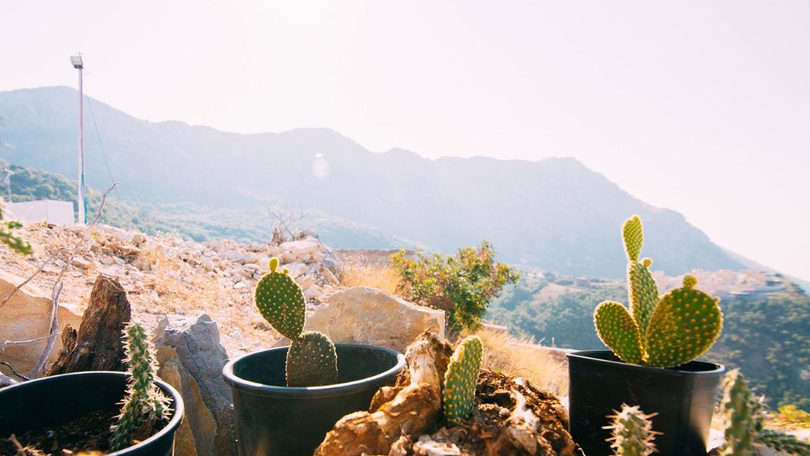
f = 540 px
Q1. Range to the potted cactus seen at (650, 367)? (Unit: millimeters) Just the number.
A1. 415

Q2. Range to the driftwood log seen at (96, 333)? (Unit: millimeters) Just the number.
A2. 553

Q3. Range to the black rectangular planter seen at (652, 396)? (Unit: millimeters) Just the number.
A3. 416

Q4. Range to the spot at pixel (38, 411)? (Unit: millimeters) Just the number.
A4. 425

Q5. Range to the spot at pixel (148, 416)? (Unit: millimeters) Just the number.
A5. 408

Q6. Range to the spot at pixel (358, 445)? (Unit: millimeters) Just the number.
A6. 369

